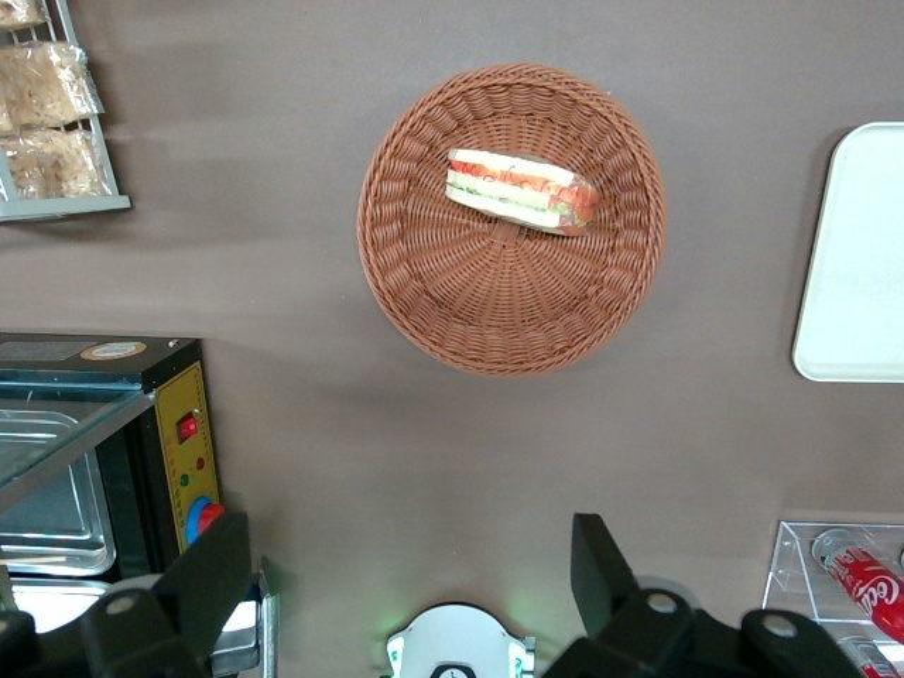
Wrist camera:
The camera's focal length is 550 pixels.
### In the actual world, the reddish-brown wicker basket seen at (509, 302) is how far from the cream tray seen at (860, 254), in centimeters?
36.7 cm.

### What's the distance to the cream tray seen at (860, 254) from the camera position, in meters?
0.564 m.

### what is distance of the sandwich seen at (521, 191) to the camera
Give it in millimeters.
458 mm.

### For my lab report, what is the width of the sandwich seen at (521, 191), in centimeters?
5.2 cm.

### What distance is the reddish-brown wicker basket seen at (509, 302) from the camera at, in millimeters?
585 mm.

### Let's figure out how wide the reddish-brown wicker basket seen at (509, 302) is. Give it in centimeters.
29.3 cm.

